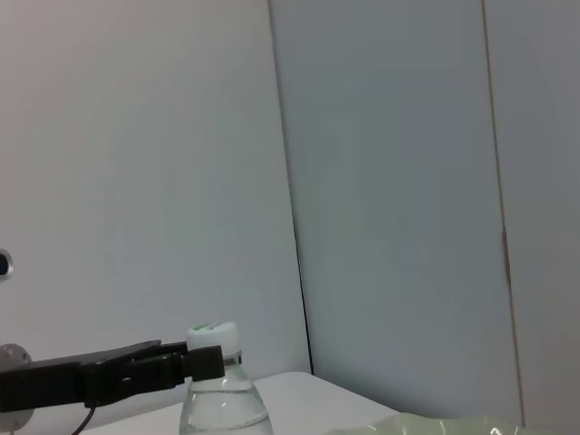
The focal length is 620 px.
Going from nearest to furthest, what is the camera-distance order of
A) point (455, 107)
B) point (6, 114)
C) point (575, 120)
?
1. point (575, 120)
2. point (455, 107)
3. point (6, 114)

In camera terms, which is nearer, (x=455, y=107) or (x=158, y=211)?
(x=455, y=107)

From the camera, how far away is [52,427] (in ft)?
2.421

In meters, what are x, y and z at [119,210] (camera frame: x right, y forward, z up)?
(-0.209, 0.766, 0.009)

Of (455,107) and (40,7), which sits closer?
(455,107)

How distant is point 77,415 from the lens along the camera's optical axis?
0.752 m

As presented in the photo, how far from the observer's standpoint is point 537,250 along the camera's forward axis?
527 mm

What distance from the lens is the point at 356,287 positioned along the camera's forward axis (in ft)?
2.533

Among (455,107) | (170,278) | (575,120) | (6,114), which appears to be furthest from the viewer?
(170,278)

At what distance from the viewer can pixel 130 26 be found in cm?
76.5

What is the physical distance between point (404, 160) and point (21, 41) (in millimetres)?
446

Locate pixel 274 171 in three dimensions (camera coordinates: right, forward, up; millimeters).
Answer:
(-22, 867, 65)

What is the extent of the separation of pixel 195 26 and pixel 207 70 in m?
0.057

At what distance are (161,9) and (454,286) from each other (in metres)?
0.486

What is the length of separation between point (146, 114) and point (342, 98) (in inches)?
9.59

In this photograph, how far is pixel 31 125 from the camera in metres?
0.714

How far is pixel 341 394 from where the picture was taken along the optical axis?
2.534 feet

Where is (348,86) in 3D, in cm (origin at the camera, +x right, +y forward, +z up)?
(6.8, 72.2, 15.1)

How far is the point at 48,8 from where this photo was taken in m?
0.719

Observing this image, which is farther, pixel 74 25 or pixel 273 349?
pixel 273 349

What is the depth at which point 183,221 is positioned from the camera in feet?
2.643

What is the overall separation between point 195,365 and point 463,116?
0.354 metres

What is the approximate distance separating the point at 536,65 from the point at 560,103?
3.8 cm
